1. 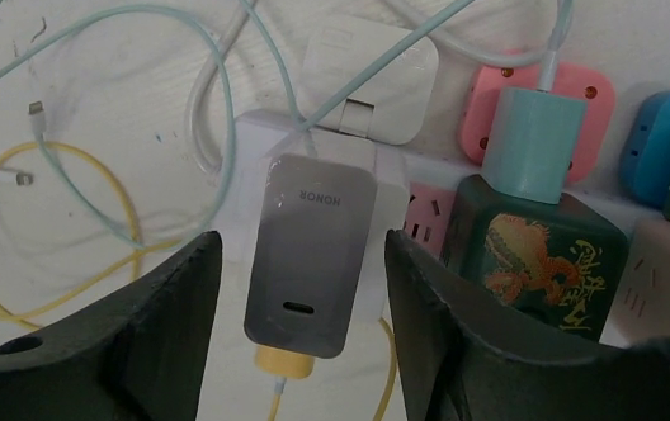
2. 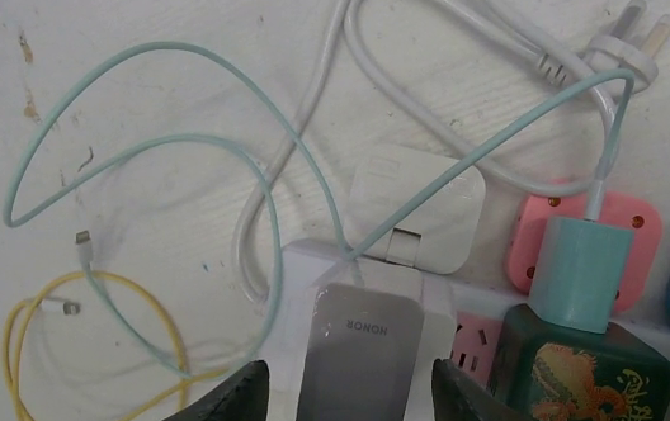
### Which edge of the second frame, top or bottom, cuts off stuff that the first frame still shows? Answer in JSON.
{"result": "bottom"}

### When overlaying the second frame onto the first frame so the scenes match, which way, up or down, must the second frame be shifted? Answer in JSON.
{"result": "up"}

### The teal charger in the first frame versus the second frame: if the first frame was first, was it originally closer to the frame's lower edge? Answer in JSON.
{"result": "no"}

